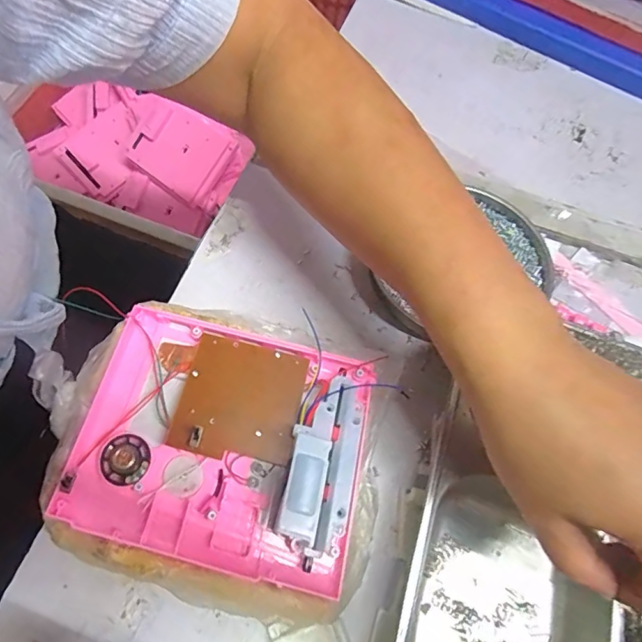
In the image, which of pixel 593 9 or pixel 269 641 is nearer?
pixel 269 641

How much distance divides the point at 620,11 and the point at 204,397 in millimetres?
598

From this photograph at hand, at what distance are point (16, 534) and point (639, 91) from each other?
721 millimetres

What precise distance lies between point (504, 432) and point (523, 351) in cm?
3.6

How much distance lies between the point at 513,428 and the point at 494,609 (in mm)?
149

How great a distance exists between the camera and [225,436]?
284 mm

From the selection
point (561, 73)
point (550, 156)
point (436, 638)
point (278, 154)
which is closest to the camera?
point (278, 154)

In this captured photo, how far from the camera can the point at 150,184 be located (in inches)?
29.87

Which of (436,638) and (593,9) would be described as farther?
(593,9)

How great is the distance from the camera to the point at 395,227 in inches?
8.92

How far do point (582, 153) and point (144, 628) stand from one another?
0.511m

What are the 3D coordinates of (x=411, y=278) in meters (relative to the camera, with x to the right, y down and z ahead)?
(0.041, -0.021, 0.227)

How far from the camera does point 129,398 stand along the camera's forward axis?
289 millimetres

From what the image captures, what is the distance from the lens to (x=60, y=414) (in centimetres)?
28.4

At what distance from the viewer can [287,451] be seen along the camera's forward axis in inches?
11.34

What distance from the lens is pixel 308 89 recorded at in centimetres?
23.7

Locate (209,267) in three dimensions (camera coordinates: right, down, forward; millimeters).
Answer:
(-93, -44, 374)

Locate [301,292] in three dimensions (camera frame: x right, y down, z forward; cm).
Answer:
(-1.8, -2.4, 37.7)

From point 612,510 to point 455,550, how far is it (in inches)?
5.07

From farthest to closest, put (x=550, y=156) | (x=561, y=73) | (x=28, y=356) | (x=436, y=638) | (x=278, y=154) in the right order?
(x=561, y=73)
(x=550, y=156)
(x=28, y=356)
(x=436, y=638)
(x=278, y=154)

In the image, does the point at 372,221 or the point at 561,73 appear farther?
the point at 561,73

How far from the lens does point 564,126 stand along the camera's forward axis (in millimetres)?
470

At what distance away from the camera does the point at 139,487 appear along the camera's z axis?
0.873 ft
